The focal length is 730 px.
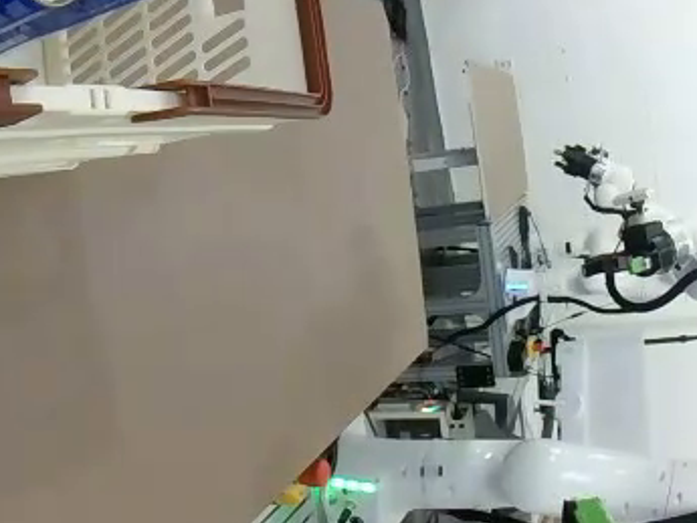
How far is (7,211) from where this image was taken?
0.43 m

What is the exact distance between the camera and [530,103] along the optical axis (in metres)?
4.71

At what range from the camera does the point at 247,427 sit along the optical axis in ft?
2.25

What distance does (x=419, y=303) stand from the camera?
1.22 meters

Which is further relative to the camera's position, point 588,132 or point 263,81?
point 588,132

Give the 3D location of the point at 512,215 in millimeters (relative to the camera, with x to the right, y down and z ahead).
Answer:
(697, -205, 3056)

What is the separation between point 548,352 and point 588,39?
2.38 m

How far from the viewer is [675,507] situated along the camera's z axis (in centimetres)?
88.9

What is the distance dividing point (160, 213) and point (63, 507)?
0.25 metres

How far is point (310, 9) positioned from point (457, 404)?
2765mm

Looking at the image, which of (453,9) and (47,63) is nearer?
(47,63)

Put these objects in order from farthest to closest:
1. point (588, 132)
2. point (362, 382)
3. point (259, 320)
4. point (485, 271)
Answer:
1. point (588, 132)
2. point (485, 271)
3. point (362, 382)
4. point (259, 320)

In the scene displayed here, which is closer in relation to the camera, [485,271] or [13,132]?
[13,132]

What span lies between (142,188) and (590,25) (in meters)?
4.51

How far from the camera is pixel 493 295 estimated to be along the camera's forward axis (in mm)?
2743

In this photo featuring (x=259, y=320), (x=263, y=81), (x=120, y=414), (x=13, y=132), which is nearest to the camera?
(x=13, y=132)

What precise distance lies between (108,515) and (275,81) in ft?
1.08

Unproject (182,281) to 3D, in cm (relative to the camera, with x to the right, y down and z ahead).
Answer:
(-14.0, 1.6, 60.3)

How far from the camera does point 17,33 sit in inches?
13.81

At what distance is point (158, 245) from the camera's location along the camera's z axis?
0.58 m

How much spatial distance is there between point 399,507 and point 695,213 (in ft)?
12.63

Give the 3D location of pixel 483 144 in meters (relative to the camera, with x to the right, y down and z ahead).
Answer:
(0.529, -0.465, 2.805)

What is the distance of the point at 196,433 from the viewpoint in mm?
606
